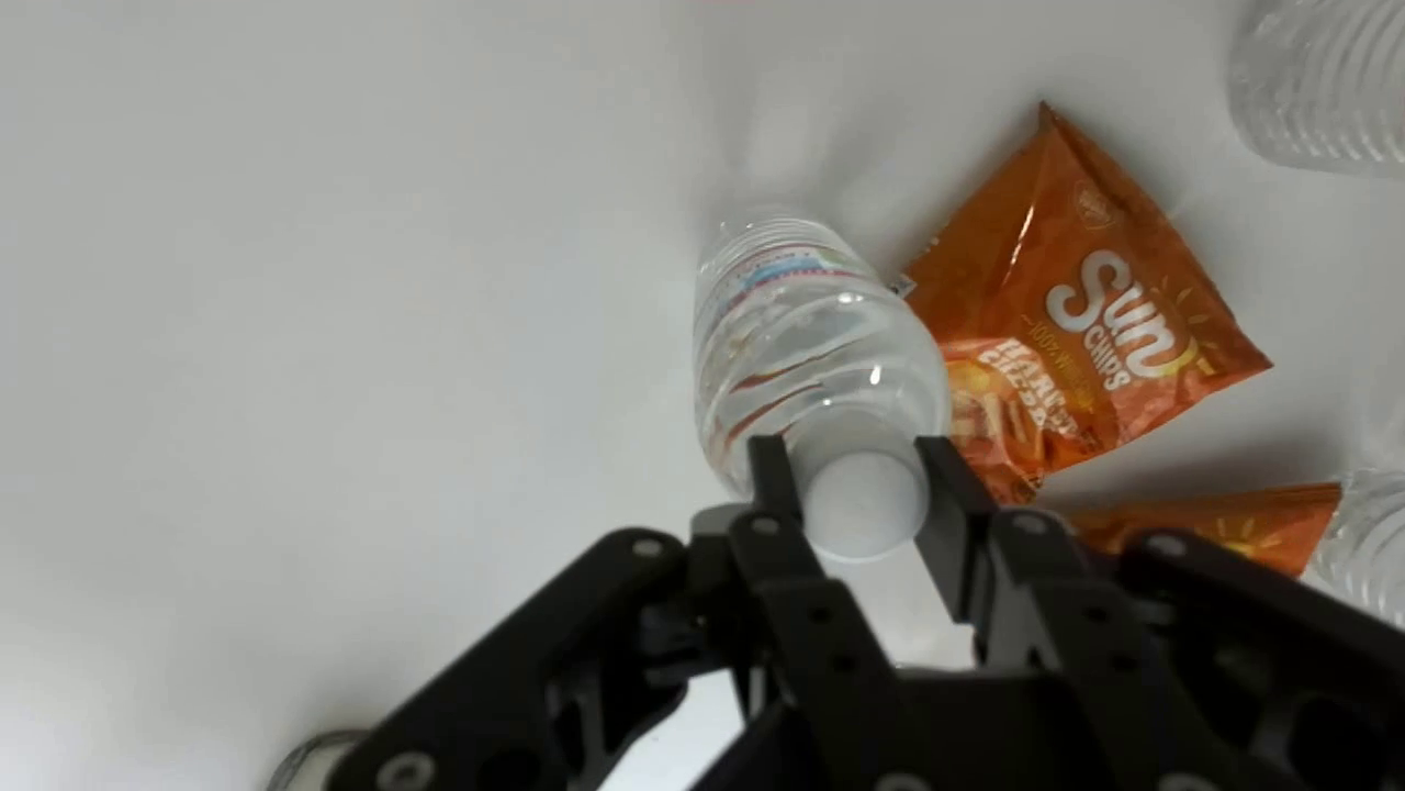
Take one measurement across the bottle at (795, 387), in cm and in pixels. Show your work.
Real size: about 6.3 cm
Opposite edges: (693, 387), (947, 387)
Size in pixels = 947 - 693 = 254 px
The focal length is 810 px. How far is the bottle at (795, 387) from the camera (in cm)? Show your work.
Distance from the camera = focal length * real size / size in pixels = 810 * 6.3 / 254 = 20.1 cm
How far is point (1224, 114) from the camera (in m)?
0.313
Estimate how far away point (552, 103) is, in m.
0.321
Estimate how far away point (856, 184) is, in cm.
32.8
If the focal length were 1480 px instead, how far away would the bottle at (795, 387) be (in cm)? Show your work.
Distance from the camera = focal length * real size / size in pixels = 1480 * 6.3 / 254 = 36.7 cm
